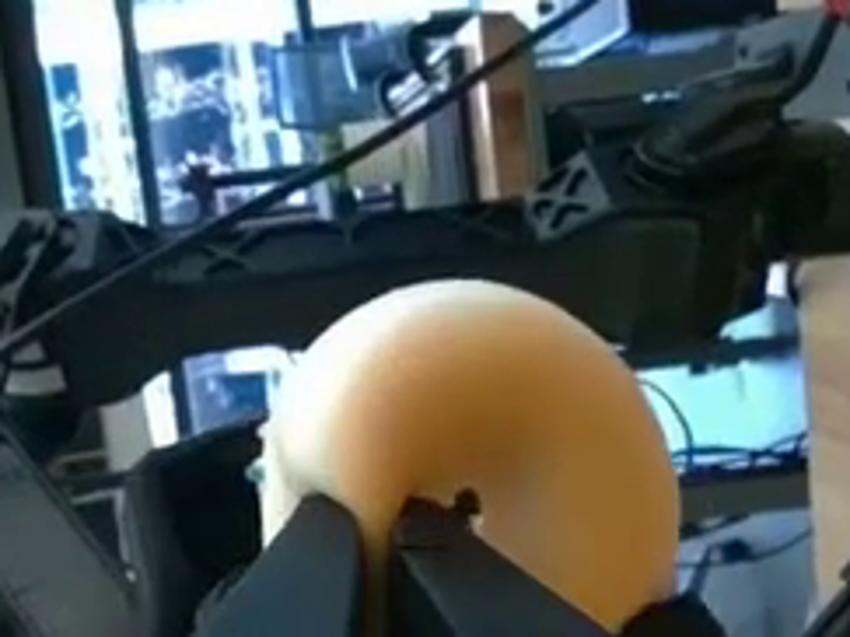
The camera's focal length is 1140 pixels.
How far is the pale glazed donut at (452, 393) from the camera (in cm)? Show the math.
Real size ≈ 4.1 cm
Opposite edges: (275, 402), (673, 479)
Size in pixels = √((673 - 275)² + (479 - 402)²) = 405 px
Depth = focal length × real size / size in pixels = 1140 × 4.1 / 405 = 11.5 cm
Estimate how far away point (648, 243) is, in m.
0.435
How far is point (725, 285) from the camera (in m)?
0.447
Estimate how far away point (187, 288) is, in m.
0.453
